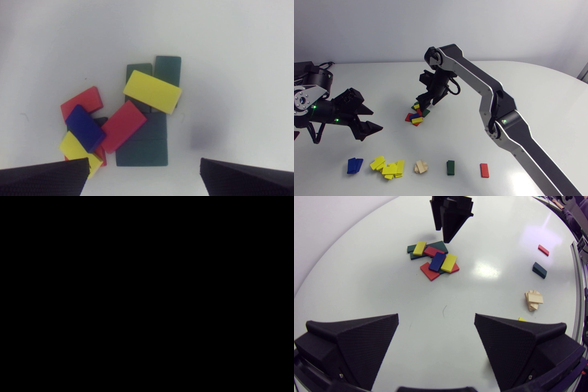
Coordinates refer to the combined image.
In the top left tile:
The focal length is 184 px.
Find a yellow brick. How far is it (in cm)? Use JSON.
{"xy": [152, 91], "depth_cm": 13.7}
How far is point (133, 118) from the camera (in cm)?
13.9
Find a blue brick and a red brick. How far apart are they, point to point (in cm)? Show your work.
Blue brick: at (84, 127), depth ≈ 14.5 cm
Red brick: at (123, 126), depth ≈ 14.0 cm
Gap in the image plane ≈ 3.3 cm
Depth gap = 14.5 − 14.0 = 0.5 cm
Straight-line distance = √(gap in the image plane² + depth gap²) = √(3.3² + 0.5²) = 3.3 cm
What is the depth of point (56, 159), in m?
0.166
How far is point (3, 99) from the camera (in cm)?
20.0
